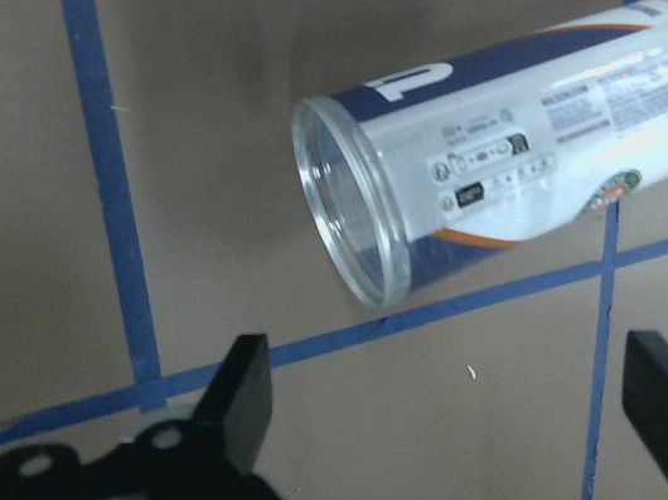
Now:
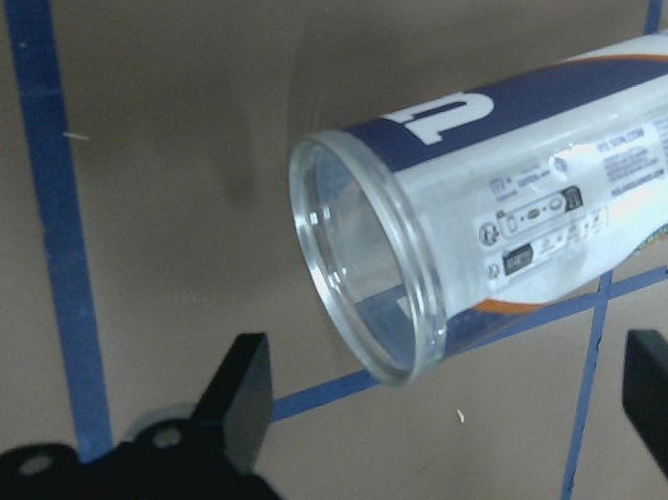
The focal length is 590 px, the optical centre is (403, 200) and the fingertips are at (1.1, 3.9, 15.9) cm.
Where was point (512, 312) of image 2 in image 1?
[471, 244]
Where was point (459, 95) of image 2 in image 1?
[429, 64]
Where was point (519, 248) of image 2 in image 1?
[470, 185]
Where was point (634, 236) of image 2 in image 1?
[587, 181]
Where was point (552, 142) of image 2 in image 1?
[499, 97]
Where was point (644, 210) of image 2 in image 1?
[593, 158]
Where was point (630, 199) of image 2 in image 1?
[577, 147]
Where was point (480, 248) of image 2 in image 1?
[434, 184]
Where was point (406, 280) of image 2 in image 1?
[371, 212]
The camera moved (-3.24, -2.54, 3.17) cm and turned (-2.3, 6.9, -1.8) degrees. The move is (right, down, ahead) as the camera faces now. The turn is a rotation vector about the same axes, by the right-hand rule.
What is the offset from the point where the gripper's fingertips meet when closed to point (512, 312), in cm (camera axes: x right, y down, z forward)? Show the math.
Same point in image 1: (471, 244)
Lens distortion: small
Corrected for the turn = (471, 244) rotated by (2.3, -6.9, 1.8) degrees = (399, 221)
Parallax in x = 399 − 512 = -113 px
Pixels from centre = 399 − 403 = -4 px
Depth = (focal length × move right − pixels from centre × move ahead) ÷ parallax = (590 × (-3.24) − (-4) × 3.17) ÷ (-113) = (-1911.6 − (-12.68)) ÷ (-113) = -1898.92 ÷ (-113) = 16.8 cm
Right of the camera = (x − centre x) × depth ÷ focal length = (512 − 403) × 16.8 ÷ 590 = 3.1 cm
Down from the camera = (y − centre y) × depth ÷ focal length = (312 − 200) × 16.8 ÷ 590 = 3.2 cm
Offset = (right, down, depth) − fingertips = (3.1, 3.2, 16.8) − (1.1, 3.9, 15.9) = (2.0, -0.7, 0.9) cm
Between the fingers? maybe
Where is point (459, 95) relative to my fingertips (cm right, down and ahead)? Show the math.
Same point in image 1: (429, 64)
Lens distortion: small
Corrected for the turn = (429, 64) rotated by (2.3, -6.9, 1.8) degrees = (362, 38)
Parallax in x = 362 − 459 = -97 px
Pixels from centre = 362 − 403 = -41 px
Depth = (focal length × move right − pixels from centre × move ahead) ÷ parallax = (590 × (-3.24) − (-41) × 3.17) ÷ (-97) = (-1911.6 − (-129.97)) ÷ (-97) = -1781.63 ÷ (-97) = 18.4 cm
Right of the camera = (x − centre x) × depth ÷ focal length = (459 − 403) × 18.4 ÷ 590 = 1.7 cm
Down from the camera = (y − centre y) × depth ÷ focal length = (95 − 200) × 18.4 ÷ 590 = -3.3 cm
Offset = (right, down, depth) − fingertips = (1.7, -3.3, 18.4) − (1.1, 3.9, 15.9) = (0.6, -7.2, 2.5) cm
Between the fingers? no
